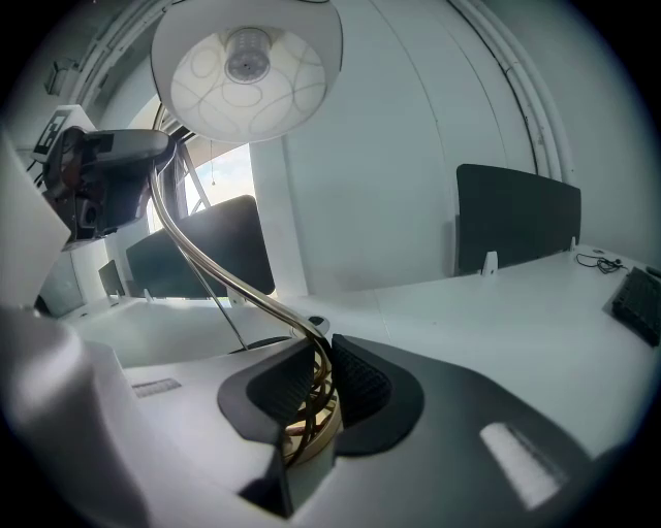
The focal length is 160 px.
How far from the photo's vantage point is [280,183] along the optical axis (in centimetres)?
36.0

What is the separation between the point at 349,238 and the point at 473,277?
1.055 feet

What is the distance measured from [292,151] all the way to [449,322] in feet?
1.591

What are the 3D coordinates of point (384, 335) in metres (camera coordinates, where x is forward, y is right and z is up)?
(0.202, 0.077, -0.104)

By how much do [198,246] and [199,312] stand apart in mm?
173

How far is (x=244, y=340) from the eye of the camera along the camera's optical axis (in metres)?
0.212

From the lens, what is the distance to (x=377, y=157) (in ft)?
1.115

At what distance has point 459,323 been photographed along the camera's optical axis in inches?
7.27

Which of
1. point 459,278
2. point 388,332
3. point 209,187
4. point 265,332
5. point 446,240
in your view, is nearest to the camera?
point 388,332

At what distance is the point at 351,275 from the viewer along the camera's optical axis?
0.420 m

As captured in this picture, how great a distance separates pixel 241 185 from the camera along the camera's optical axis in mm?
648

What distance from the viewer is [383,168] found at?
0.347 metres

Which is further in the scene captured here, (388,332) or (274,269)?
(274,269)

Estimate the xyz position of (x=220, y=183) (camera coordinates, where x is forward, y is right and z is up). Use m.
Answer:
(0.645, -0.555, 0.402)

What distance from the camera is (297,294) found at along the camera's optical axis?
1.400ft

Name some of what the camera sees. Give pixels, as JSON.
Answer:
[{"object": "shade", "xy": [245, 64]}]

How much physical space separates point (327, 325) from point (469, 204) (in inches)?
14.70

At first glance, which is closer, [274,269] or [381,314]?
[381,314]
